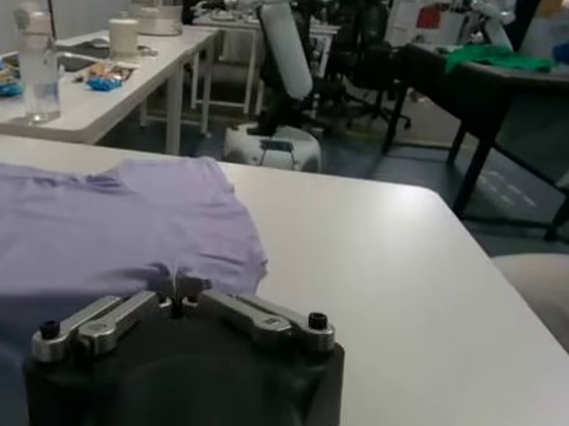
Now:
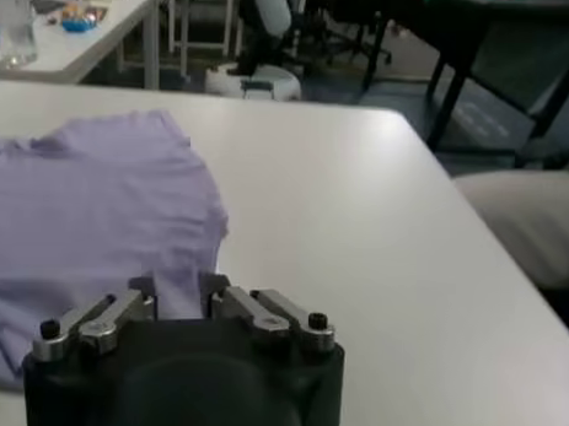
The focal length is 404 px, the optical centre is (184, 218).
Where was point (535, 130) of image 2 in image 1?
[565, 204]
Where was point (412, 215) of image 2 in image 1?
[460, 314]
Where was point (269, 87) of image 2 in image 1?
[289, 148]
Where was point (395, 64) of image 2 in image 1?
[414, 129]
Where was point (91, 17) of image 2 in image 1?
[117, 77]
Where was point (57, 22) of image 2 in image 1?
[83, 81]
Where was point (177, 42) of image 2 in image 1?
[199, 99]
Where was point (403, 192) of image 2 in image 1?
[447, 284]
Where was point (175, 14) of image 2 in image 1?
[198, 73]
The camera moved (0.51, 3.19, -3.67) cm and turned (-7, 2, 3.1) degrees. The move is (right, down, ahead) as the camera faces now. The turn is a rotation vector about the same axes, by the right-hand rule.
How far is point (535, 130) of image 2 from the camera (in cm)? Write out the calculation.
Match in image 1: (565, 204)
Lens distortion: small
Without the rotation = (565, 204) rotated by (7, -2, -3.1) degrees = (542, 135)
Shift in x = 542 - 535 = 7 px, too small to triangulate
Depth by eye ≈ 202.5 cm
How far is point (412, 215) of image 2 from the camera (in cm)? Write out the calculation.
Match in image 1: (460, 314)
Lens distortion: small
Without the rotation = (460, 314) rotated by (7, -2, -3.1) degrees = (438, 248)
Shift in y = 248 - 215 = 33 px
Pixels from centre = 248 - 218 = 30 px
Depth = (focal length * move down - pixels from centre * move ahead) / shift = (404 * 3.19 - 30 * (-3.67)) / 33 = (1288.76 - (-110.1)) / 33 = 1398.86 / 33 = 42.4 cm
